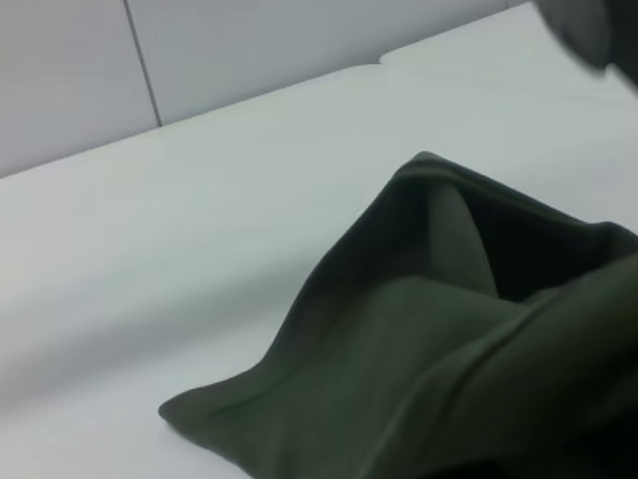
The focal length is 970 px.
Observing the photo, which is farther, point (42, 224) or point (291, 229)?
point (42, 224)

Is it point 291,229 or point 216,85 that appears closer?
point 291,229

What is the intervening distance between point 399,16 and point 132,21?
0.878ft

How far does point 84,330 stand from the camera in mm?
501

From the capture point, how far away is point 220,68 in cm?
86.2

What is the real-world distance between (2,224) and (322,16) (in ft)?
1.20

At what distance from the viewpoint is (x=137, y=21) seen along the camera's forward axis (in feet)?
2.67

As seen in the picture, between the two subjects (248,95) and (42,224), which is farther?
(248,95)

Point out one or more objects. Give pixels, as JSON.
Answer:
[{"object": "shirt", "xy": [518, 405]}]

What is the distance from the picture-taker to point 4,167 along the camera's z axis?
79.3cm

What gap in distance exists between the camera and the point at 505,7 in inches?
39.50

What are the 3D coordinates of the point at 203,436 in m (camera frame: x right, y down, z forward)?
(-0.045, 0.077, 0.381)

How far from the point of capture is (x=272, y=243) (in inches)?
21.78

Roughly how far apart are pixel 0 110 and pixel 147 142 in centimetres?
11.6

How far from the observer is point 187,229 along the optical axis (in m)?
0.60

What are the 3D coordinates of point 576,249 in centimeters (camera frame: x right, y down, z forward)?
(11.2, 0.5, 42.6)

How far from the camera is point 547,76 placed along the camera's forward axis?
0.74m

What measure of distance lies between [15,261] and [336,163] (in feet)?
0.71
